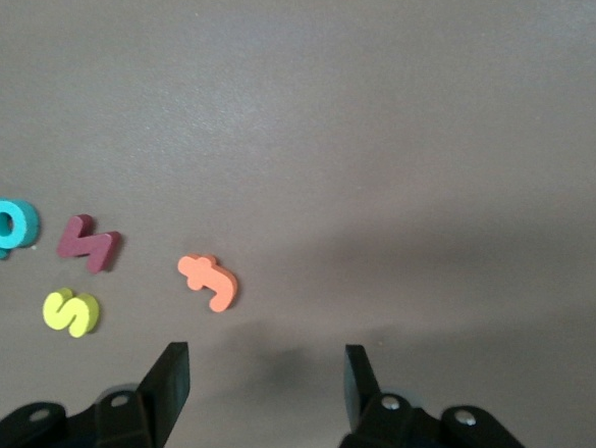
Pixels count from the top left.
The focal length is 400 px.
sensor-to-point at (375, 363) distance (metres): 0.192
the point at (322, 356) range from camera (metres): 0.193
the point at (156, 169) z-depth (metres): 0.192
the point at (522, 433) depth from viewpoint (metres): 0.189
